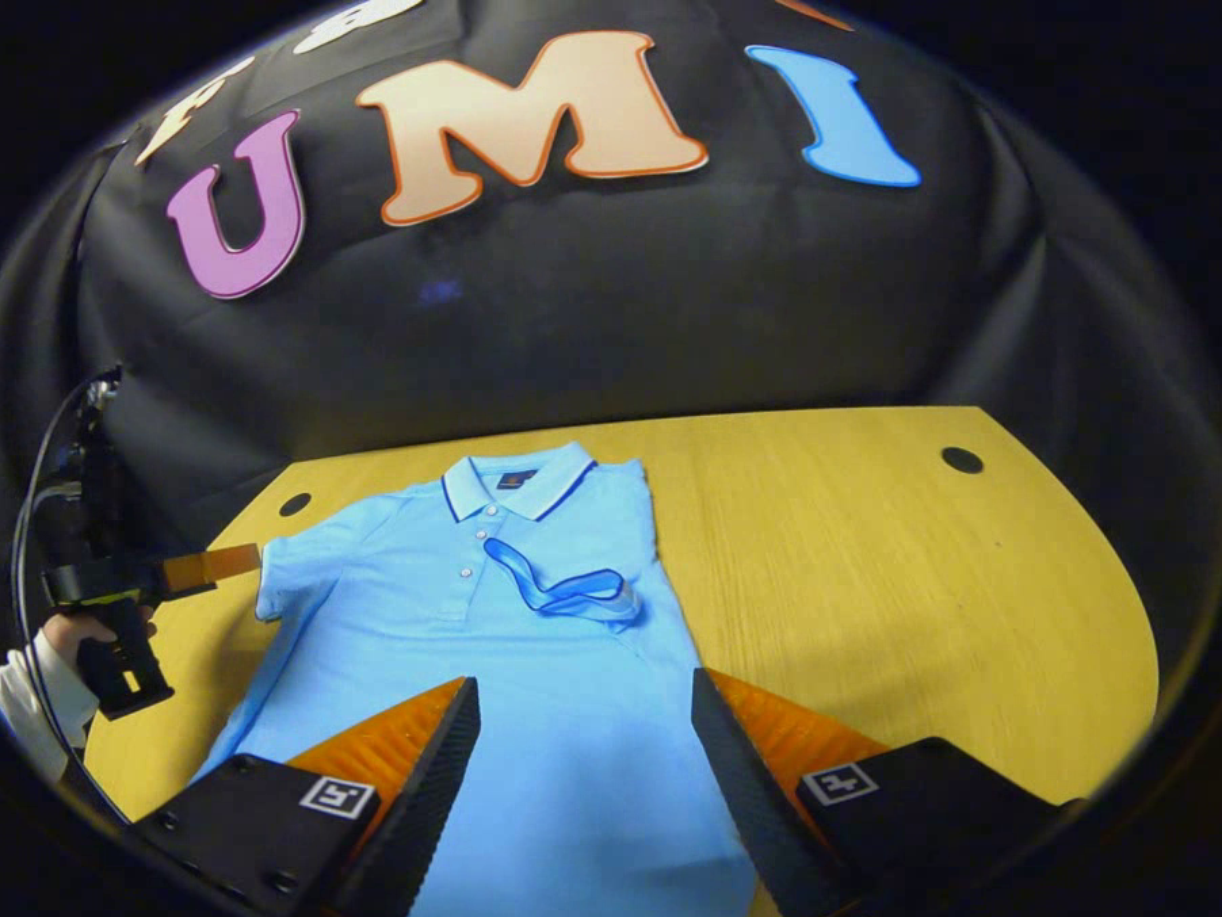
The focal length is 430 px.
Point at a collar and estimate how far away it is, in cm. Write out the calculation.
Pixel: (564, 462)
Edges: (446, 496), (582, 477)
Span in the image = sqrt((582 - 446)**2 + (496 - 477)**2) = 137 px
Actual span ~ 14.9 cm
Depth = focal length * actual span / span in the image = 430 * 14.9 / 137 = 46.8 cm
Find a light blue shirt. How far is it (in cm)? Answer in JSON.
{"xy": [480, 577], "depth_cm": 34.6}
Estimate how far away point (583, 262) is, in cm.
39.5
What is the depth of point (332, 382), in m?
0.50
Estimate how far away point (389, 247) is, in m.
0.37
